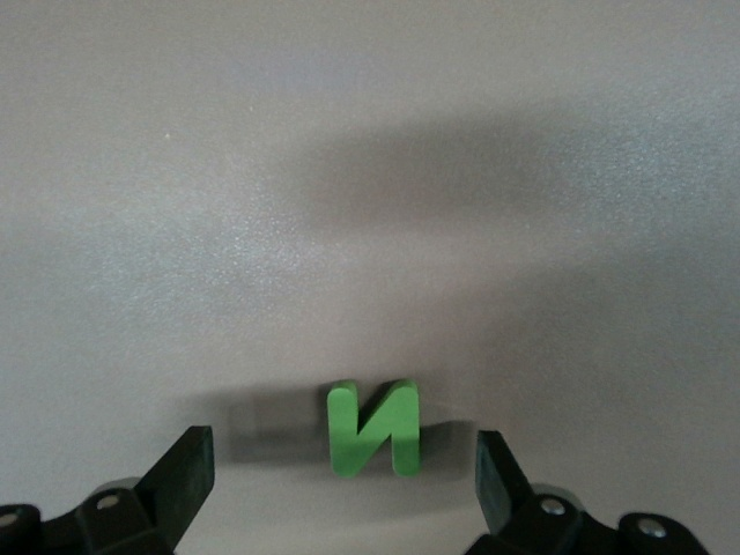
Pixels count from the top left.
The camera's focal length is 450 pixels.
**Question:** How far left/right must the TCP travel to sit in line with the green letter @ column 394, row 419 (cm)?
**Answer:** 1.7 centimeters to the right

